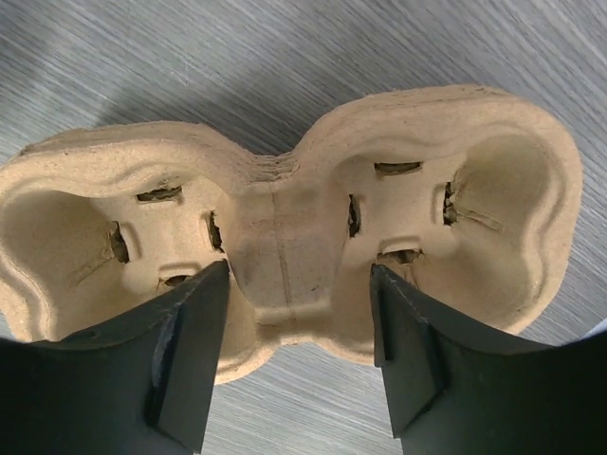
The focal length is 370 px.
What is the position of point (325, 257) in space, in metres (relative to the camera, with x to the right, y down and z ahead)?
(0.008, 0.011, 0.135)

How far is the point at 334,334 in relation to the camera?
151 millimetres

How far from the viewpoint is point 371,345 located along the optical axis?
0.507 ft

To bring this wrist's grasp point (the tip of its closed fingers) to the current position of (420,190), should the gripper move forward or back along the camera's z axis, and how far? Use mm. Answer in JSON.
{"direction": "forward", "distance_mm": 20}

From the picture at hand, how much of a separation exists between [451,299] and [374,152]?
8.2 cm

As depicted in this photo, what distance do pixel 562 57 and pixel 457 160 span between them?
0.078 m

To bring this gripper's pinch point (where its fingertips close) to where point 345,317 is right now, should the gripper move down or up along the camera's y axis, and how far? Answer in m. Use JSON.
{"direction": "down", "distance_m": 0.021}

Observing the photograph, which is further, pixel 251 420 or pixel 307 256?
pixel 251 420

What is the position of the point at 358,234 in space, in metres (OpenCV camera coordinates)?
(0.025, 0.004, 0.176)

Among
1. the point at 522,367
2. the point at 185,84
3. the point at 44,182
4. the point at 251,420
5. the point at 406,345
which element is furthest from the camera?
the point at 251,420

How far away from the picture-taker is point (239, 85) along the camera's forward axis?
171 millimetres

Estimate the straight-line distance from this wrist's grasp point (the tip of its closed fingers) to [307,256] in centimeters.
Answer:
1.8

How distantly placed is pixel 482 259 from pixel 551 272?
0.029 meters

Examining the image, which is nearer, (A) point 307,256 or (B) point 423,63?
(A) point 307,256

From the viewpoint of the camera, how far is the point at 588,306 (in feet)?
0.810

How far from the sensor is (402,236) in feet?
0.586

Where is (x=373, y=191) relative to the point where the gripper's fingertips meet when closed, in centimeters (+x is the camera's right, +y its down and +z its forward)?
(3.3, -3.4, 1.7)

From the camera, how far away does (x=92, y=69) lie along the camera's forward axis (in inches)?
6.46

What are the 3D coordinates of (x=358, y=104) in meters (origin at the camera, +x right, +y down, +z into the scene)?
(0.019, -0.043, 0.130)

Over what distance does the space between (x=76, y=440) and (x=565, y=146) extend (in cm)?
15.0

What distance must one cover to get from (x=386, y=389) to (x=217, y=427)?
20.5cm

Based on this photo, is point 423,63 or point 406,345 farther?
point 423,63

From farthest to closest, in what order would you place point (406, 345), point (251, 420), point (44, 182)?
1. point (251, 420)
2. point (44, 182)
3. point (406, 345)

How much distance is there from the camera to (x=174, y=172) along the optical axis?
0.121 meters

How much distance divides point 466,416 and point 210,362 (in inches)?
3.16

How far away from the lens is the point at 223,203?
0.148m

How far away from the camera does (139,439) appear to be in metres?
0.074
